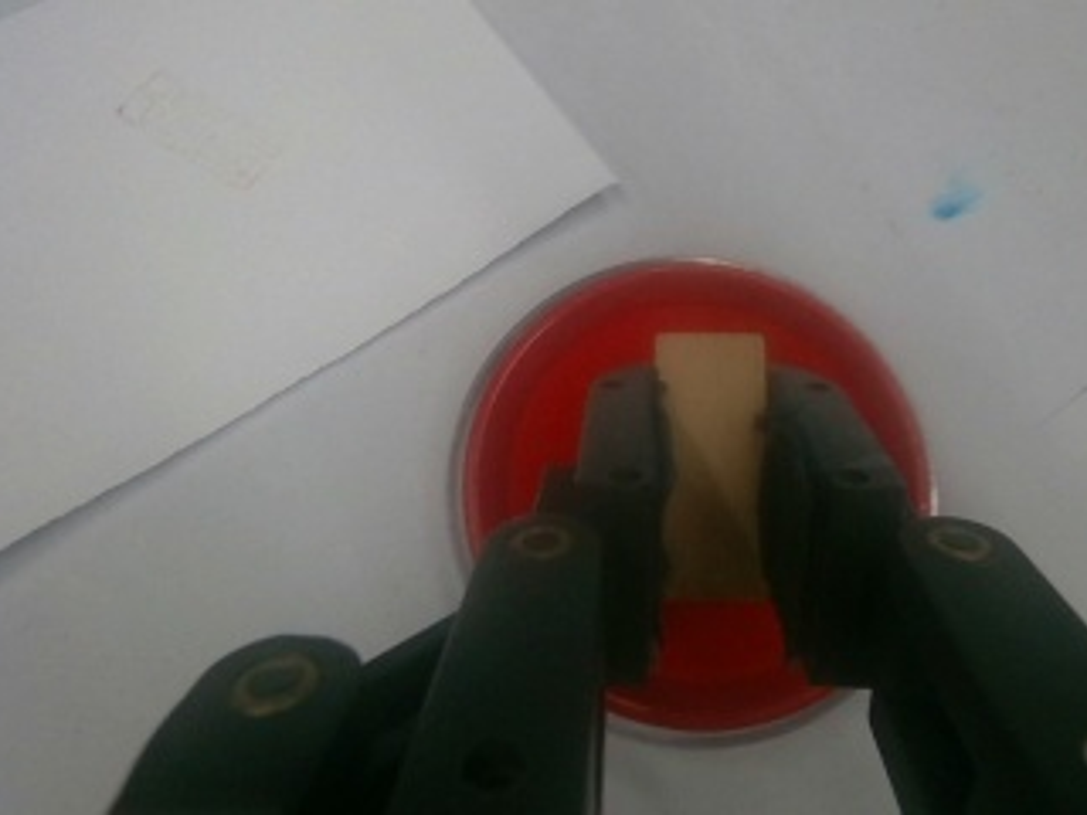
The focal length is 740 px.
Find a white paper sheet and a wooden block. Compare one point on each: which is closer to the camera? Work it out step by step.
White paper sheet: at (232, 174), depth ≈ 14.1 cm
Wooden block: at (711, 365), depth ≈ 9.7 cm
Comparison: 9.7 < 14.1
Closer to the camera: wooden block
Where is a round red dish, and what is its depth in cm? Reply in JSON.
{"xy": [725, 687], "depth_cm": 11.2}
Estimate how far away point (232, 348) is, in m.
0.13
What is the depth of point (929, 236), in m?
0.15
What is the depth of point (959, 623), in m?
0.06
